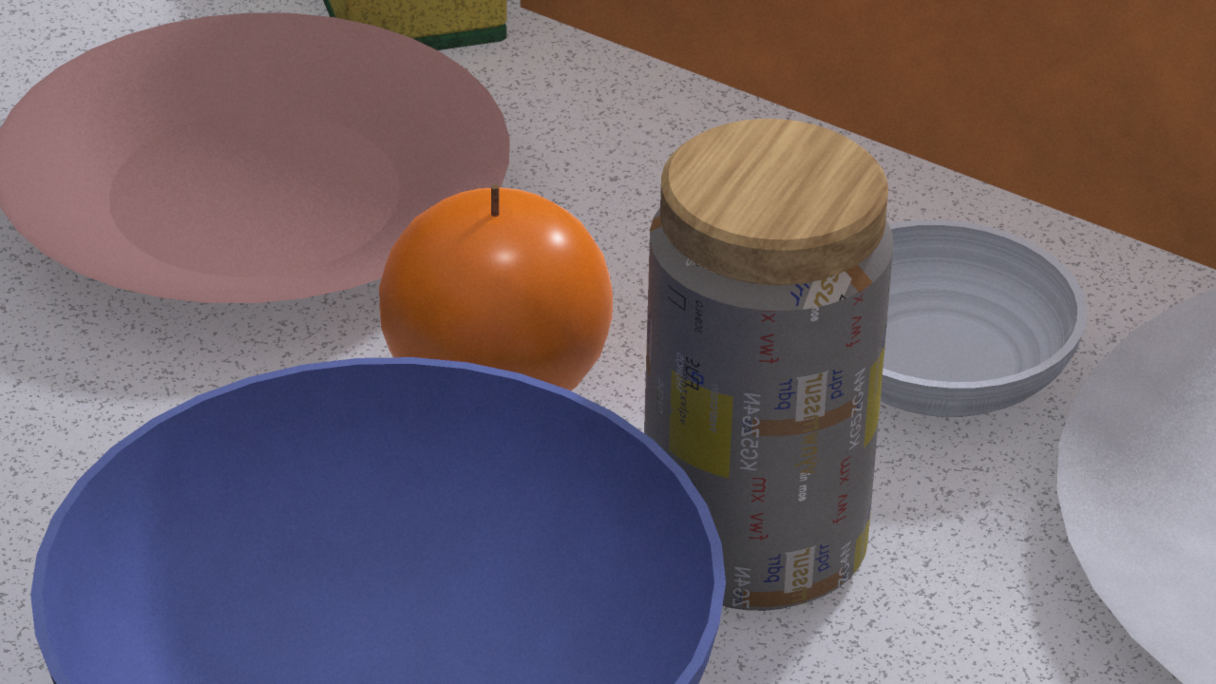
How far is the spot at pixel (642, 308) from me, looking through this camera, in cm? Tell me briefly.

About 104.2 cm from the camera.

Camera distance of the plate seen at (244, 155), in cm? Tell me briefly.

It's roughly 110.2 cm from the lens.

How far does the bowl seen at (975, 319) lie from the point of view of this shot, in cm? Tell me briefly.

Around 103.3 cm.

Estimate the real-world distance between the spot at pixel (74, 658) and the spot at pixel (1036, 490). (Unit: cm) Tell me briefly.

Roughly 30.2 cm in a straight line.

